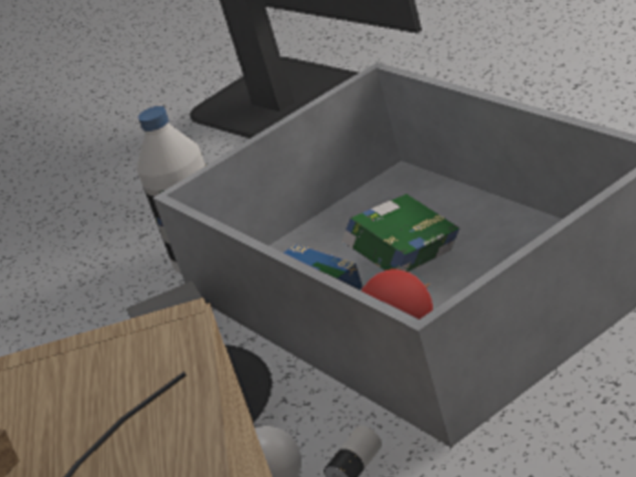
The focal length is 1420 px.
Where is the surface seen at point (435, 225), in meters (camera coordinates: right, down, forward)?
(0.113, -0.012, 1.385)

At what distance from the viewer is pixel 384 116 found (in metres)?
1.554

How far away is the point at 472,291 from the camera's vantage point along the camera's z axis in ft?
3.731

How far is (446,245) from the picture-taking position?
139.5 cm

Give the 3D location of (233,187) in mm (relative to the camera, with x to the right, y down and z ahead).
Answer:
(-87, -52, 1456)

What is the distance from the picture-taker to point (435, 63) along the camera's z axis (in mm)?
1778

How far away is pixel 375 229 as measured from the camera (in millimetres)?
1346

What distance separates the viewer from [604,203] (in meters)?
1.201

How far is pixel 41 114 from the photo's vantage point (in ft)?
6.474

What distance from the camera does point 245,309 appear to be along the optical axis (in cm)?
137.0
